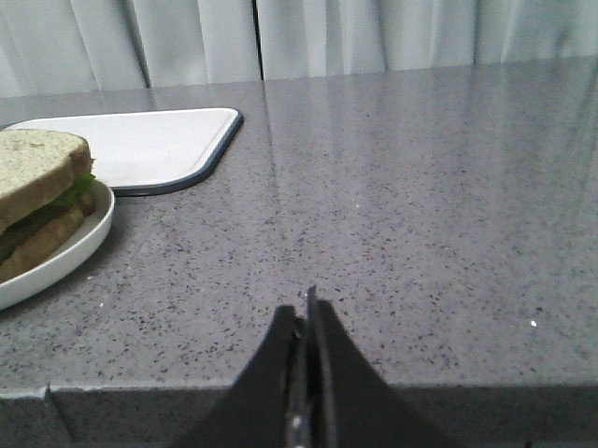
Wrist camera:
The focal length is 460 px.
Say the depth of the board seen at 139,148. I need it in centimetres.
47.9 centimetres
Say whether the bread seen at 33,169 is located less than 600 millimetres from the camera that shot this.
yes
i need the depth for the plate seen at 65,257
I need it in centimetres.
26.9 centimetres
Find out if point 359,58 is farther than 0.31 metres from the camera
yes
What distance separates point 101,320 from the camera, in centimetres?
24.7 centimetres
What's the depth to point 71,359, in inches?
8.8 inches
